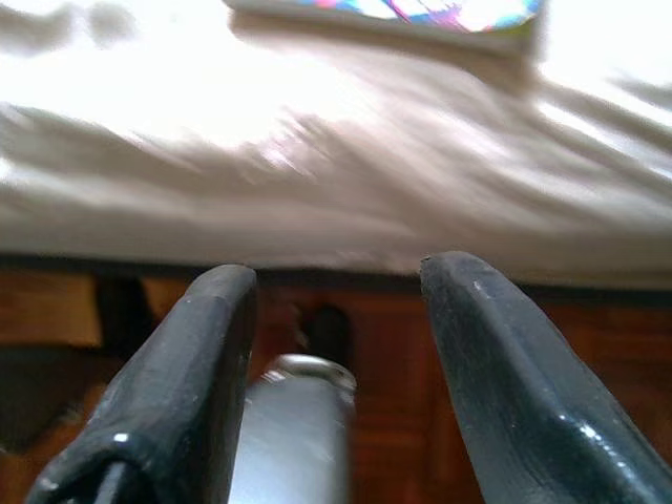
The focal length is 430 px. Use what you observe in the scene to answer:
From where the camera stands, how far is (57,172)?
23.7cm

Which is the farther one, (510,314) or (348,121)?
(348,121)

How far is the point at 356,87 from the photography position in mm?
204

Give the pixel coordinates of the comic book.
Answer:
(419, 14)

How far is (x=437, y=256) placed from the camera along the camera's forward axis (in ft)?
0.319

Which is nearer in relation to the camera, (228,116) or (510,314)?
(510,314)

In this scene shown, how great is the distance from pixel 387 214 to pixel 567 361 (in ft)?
0.611

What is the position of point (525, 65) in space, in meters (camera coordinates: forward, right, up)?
(0.197, 0.092, 0.086)

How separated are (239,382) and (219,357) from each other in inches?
0.64

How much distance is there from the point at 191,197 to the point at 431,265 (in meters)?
0.182

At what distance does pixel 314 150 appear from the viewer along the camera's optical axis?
221 mm

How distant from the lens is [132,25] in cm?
20.5

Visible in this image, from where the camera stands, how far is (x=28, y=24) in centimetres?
20.6

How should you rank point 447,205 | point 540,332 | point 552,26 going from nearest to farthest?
1. point 540,332
2. point 552,26
3. point 447,205

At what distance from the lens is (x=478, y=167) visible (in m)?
0.222

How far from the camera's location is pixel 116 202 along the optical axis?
0.250 m

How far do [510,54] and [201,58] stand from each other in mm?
148

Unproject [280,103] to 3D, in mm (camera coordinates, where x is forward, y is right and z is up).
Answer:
(208, -25, 72)
